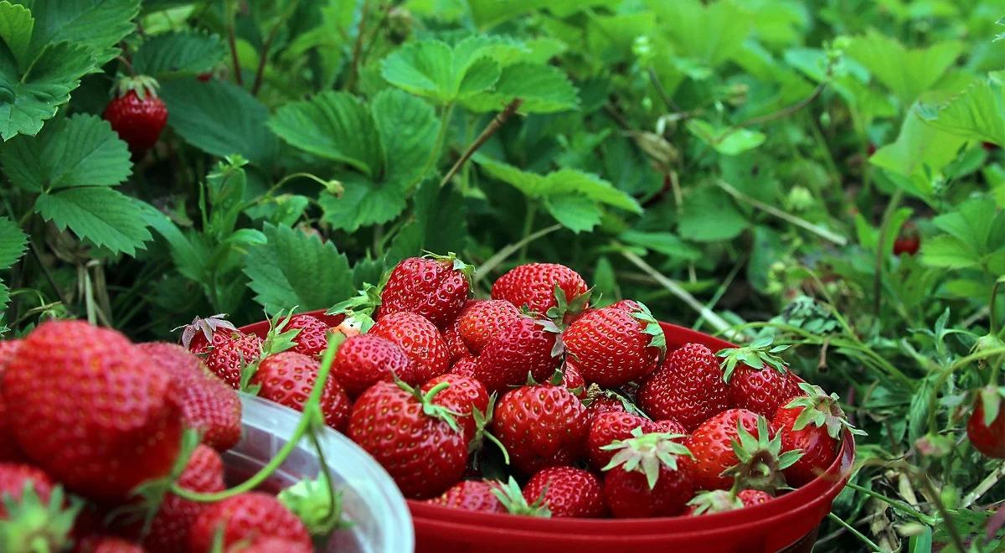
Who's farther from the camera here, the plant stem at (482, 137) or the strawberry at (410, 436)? The plant stem.
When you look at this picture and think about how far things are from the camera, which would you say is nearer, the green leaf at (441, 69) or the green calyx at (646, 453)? The green calyx.
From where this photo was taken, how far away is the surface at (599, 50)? Around 77.6 cm.
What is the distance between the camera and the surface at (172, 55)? Around 61.3 cm.
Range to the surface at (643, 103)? Around 78.1 cm.
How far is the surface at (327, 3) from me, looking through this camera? Around 71.9 cm.
